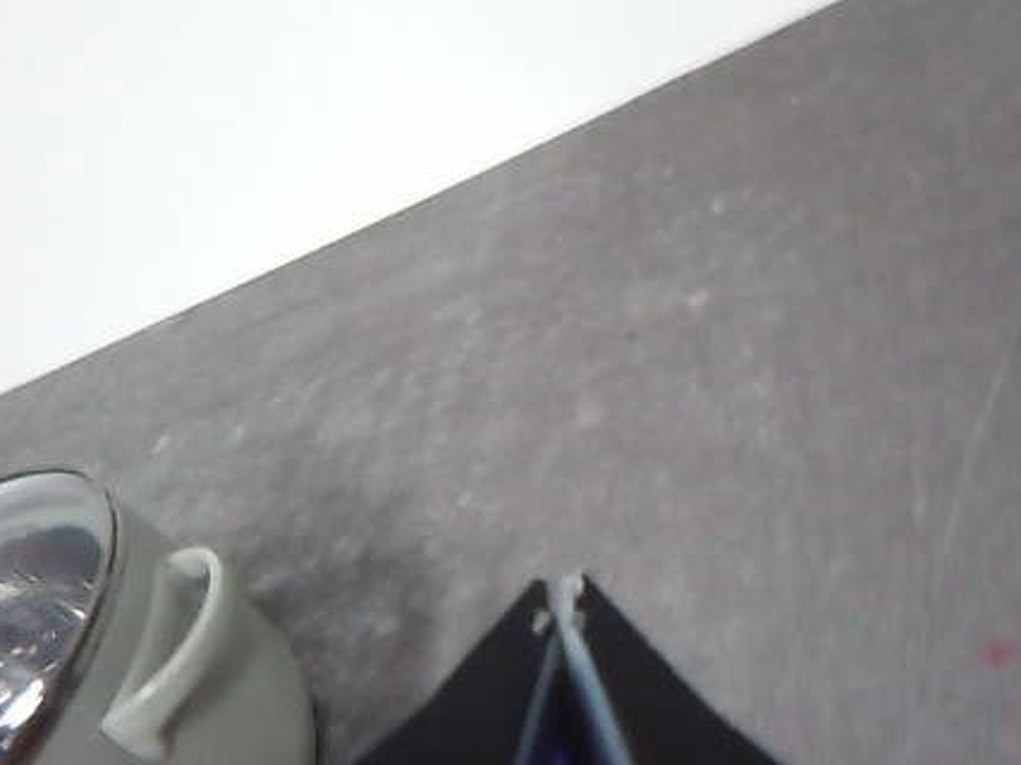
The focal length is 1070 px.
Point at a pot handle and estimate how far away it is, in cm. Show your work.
Pixel: (151, 689)
Edges: (137, 757), (210, 549)
Span in pixels = √((210 − 137)² + (757 − 549)²) = 220 px
True span ≈ 7.0 cm
Depth = focal length × true span / span in pixels = 1070 × 7.0 / 220 = 34.0 cm
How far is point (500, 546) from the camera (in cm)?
50.1
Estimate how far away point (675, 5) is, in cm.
75.3
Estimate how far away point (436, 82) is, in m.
0.797
